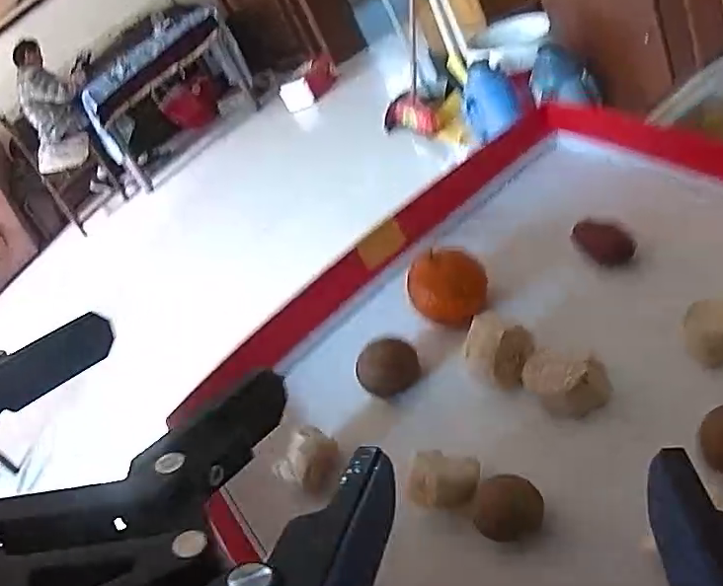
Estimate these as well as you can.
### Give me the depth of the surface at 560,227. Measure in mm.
That's 274mm.

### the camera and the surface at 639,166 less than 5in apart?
no

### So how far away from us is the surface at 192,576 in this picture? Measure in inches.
Roughly 4.0in.

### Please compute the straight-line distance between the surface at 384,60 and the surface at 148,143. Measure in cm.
I get 159.7cm.

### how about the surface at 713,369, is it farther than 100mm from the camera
yes

